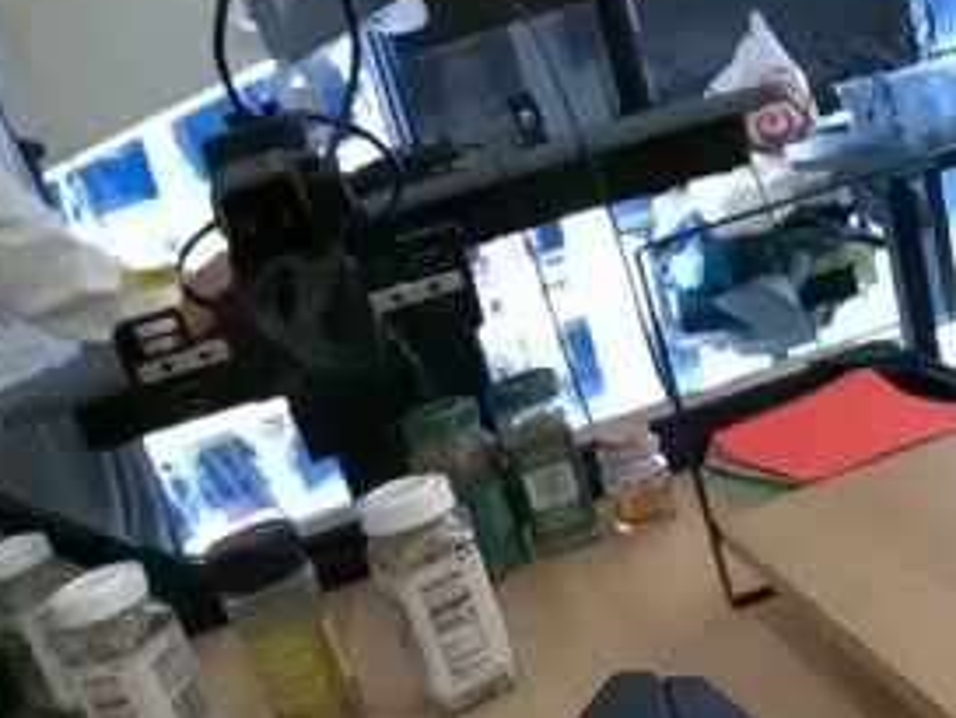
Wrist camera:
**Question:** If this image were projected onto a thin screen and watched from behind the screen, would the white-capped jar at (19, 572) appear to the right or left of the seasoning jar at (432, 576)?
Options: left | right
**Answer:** right

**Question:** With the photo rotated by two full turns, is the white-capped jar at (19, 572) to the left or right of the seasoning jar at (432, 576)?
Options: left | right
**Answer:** left

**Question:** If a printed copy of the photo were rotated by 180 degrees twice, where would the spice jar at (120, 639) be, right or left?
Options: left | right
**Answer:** left

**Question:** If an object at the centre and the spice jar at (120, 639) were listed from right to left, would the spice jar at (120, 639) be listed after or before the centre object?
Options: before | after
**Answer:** after

